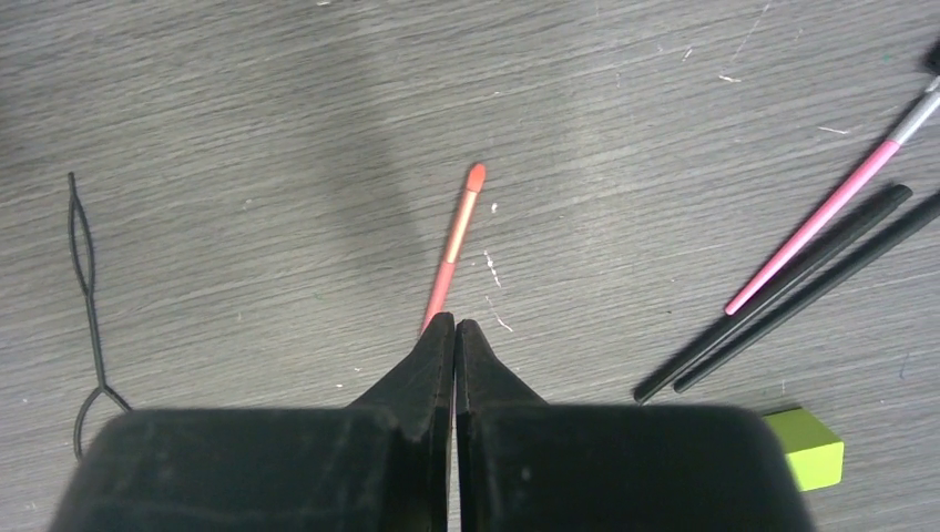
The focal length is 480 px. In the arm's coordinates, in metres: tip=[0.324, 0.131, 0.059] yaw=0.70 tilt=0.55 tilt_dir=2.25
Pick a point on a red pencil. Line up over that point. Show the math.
Red pencil: at (478, 172)
Where the gripper would land: (454, 280)
Error right in the image ~ 0.009 m
Error up in the image ~ 0.043 m
Image right, in the arm's axes = (cos(yaw), sin(yaw)) = (cos(0.70), sin(0.70)) = (0.765, 0.644)
Image up, in the arm's axes = (-sin(yaw), cos(yaw)) = (-0.644, 0.765)
Move = error right * image right + error up * image up = 0.009 * (0.765, 0.644) + 0.043 * (-0.644, 0.765) = (-0.021, 0.039) m
New position = tip + move = (0.324, 0.131) + (-0.021, 0.039) = (0.303, 0.170) m
Distance to move = sqrt((-0.021)**2 + 0.039**2) = 0.044 m
Lined up to begin with (within 0.02 m)? 0.044 >= 0.02, so no
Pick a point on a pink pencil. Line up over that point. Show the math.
Pink pencil: at (915, 119)
Where the gripper would land: (454, 280)
Error right in the image ~ 0.170 m
Error up in the image ~ 0.062 m
Image right, in the arm's axes = (cos(yaw), sin(yaw)) = (cos(0.70), sin(0.70)) = (0.765, 0.644)
Image up, in the arm's axes = (-sin(yaw), cos(yaw)) = (-0.644, 0.765)
Move = error right * image right + error up * image up = 0.170 * (0.765, 0.644) + 0.062 * (-0.644, 0.765) = (0.090, 0.157) m
New position = tip + move = (0.324, 0.131) + (0.090, 0.157) = (0.414, 0.288) m
Distance to move = sqrt(0.090**2 + 0.157**2) = 0.181 m
Lined up to begin with (within 0.02 m)? 0.181 >= 0.02, so no
